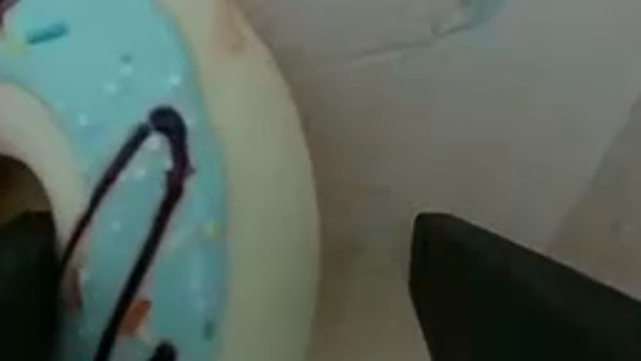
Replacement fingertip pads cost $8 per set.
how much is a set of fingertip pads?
$8 per set
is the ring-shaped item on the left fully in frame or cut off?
It's cut off by the left edge of the frame.
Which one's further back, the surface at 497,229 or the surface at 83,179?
surface at 497,229
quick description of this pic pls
A close-up of a donut with light blue icing, dark drizzle and sprinkles on a pale surface, with dark gripper fingers at the edges.
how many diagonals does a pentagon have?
A pentagon has five diagonals.
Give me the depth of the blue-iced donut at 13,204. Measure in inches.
4.0
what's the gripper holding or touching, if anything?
Looks like one finger is in the donut's hole; no clear grip
